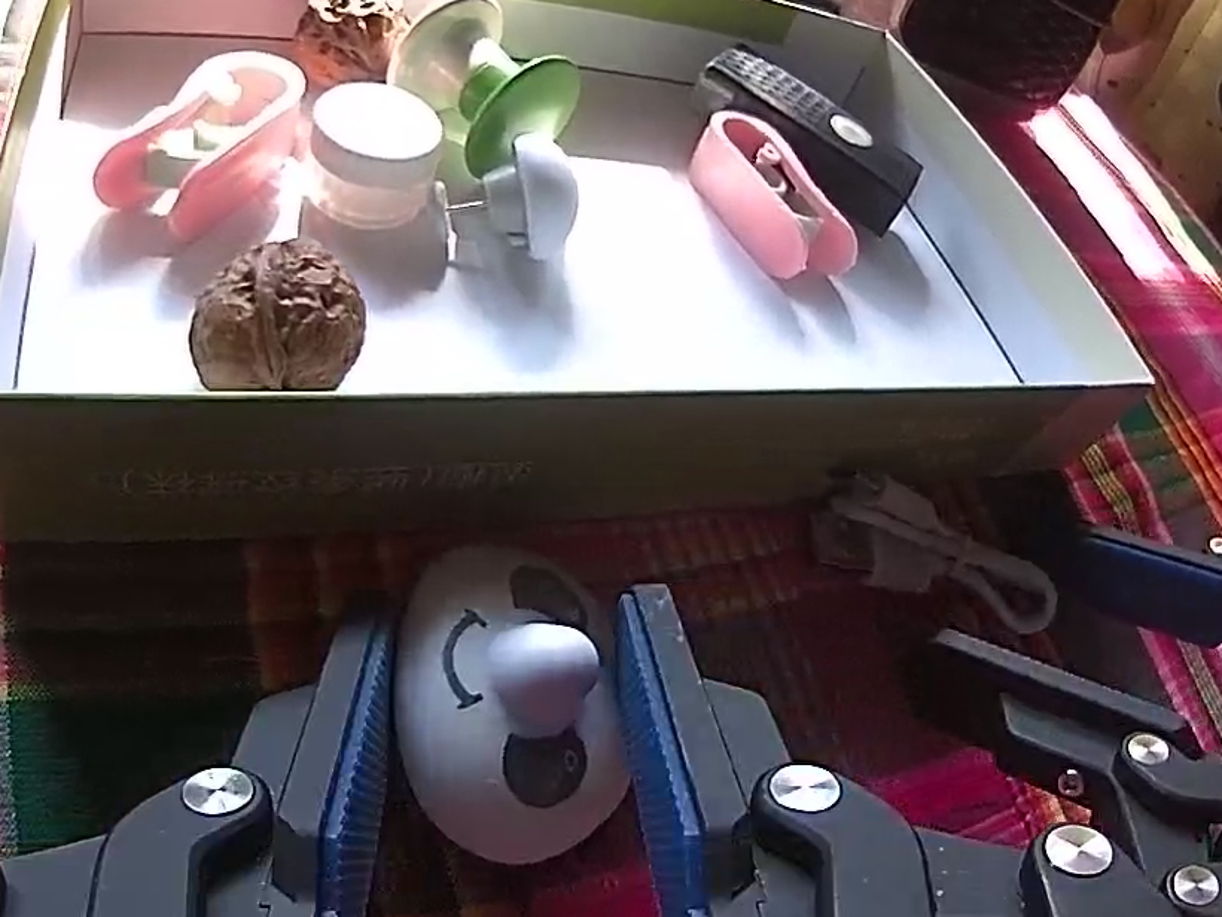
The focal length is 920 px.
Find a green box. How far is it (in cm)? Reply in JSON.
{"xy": [518, 393], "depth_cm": 12.0}
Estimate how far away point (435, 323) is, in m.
0.175
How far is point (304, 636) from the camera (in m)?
0.129
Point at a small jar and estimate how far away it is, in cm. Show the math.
Location: (369, 131)
Edge pixels: (308, 154), (439, 158)
Size in pixels = √((439 − 308)² + (158 − 154)²) = 131 px
Real size ≈ 2.6 cm
Distance = focal length × real size / size in pixels = 920 × 2.6 / 131 = 18.3 cm
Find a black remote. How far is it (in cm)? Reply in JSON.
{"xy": [858, 171], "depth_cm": 22.8}
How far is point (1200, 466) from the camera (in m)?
0.234
